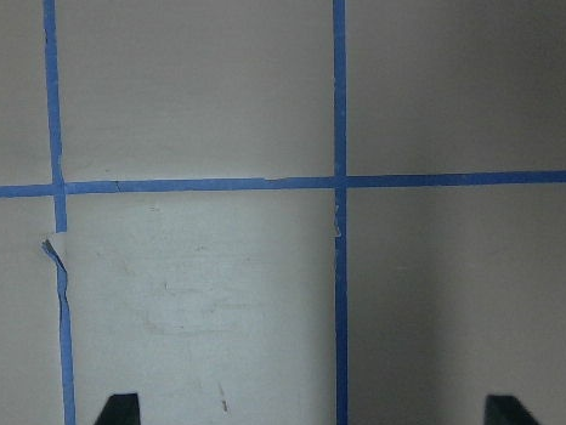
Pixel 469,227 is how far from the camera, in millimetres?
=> 479 millimetres
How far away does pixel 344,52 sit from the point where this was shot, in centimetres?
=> 46.4 centimetres
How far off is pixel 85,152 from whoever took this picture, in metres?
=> 0.475 metres
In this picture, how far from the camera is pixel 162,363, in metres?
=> 0.494 metres
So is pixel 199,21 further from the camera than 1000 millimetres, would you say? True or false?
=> False
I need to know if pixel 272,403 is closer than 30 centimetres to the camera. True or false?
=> False
